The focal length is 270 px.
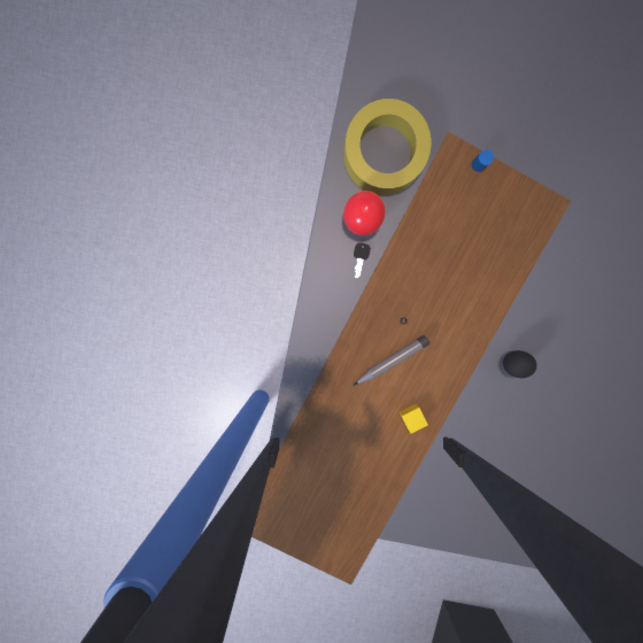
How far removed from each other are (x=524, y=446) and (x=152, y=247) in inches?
57.50

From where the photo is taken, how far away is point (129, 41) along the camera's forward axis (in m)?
1.156

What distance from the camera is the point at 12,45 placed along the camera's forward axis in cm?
115.4

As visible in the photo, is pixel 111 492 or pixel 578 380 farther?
pixel 111 492

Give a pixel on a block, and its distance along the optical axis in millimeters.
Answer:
[413, 418], 393 millimeters

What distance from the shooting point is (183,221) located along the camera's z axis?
121.2 cm

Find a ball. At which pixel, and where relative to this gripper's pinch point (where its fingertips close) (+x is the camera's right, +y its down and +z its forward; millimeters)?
(364, 212), offset (33, -200, 193)

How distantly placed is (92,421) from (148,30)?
1788 mm

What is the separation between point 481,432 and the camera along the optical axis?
411mm

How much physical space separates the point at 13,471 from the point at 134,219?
1.364 m

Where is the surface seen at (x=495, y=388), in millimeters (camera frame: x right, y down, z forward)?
(266, 103, 406)

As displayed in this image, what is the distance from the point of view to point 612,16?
36.9cm

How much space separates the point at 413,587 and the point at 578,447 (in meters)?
1.490

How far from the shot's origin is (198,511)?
55.4cm

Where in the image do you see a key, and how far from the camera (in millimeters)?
[361, 256], 387 millimeters

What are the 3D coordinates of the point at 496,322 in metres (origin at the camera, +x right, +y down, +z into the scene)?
(0.262, 0.001, 0.398)

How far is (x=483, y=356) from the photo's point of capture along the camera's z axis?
0.403 metres

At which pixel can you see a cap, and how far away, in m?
[482,160], 0.363 m

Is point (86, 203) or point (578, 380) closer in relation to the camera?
point (578, 380)

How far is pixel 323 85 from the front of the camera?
3.848ft

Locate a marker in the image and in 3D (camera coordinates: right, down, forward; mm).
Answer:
(394, 359), at (106, 56, 385)
